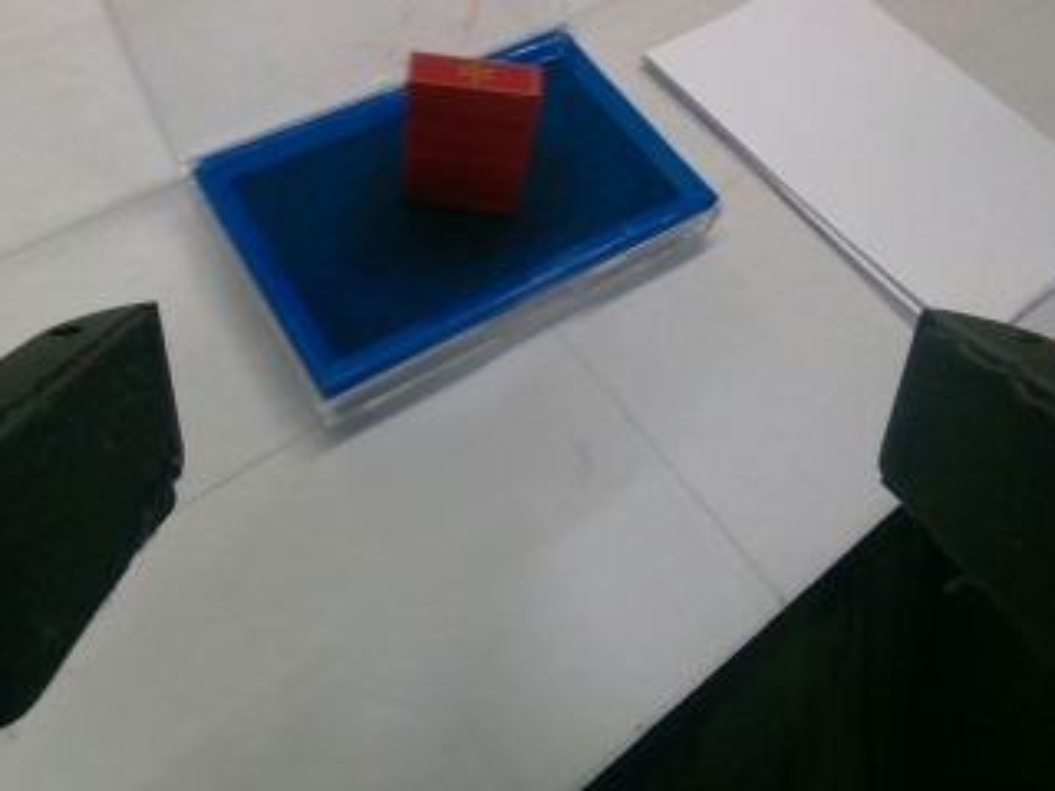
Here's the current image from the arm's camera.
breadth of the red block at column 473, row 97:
0.033 metres
